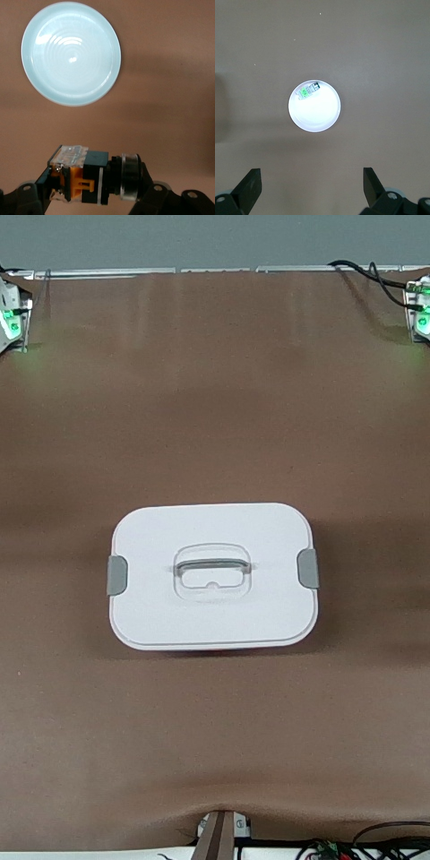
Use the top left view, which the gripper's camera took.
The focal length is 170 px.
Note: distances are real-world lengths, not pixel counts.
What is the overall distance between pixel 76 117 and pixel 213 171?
368 mm

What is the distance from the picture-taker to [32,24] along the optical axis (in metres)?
0.30

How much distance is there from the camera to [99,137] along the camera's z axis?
1.300 feet

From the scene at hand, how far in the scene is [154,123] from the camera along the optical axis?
1.272ft

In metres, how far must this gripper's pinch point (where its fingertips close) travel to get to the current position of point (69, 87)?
0.23

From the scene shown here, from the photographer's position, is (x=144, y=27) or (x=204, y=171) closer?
(x=144, y=27)

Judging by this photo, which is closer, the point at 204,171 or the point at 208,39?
the point at 208,39

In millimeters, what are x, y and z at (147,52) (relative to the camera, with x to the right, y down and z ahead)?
(78, -108, 340)

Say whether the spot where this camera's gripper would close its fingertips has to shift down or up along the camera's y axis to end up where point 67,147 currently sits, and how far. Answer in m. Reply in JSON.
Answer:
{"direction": "up", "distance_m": 0.031}

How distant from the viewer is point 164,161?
42.0 centimetres

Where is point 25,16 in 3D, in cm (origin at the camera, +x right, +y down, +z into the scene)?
(-15.0, -16.7, 31.7)

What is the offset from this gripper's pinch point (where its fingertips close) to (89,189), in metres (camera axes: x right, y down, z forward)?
(-0.002, -0.010, -0.049)

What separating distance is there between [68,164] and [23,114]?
30.3cm

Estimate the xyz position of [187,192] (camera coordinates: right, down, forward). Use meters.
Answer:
(0.049, 0.052, 0.105)

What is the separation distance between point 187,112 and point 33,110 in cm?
33.6

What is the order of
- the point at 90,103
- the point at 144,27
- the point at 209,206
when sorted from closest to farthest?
the point at 209,206
the point at 144,27
the point at 90,103

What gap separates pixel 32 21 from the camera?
0.994ft

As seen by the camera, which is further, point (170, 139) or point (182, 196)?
point (170, 139)

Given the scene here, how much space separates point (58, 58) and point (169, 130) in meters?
0.28

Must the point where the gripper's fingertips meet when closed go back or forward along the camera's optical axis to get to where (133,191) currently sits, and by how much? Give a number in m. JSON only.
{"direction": "back", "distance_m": 0.045}

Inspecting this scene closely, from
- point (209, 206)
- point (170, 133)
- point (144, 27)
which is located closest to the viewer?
point (209, 206)

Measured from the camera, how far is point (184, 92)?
1.205 feet

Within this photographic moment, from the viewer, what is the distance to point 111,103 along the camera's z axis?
0.37m

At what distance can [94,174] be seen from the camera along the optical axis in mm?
114

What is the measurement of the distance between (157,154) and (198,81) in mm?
189

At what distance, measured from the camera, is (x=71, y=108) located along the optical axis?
1.225 ft

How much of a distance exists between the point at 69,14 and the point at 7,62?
153 millimetres
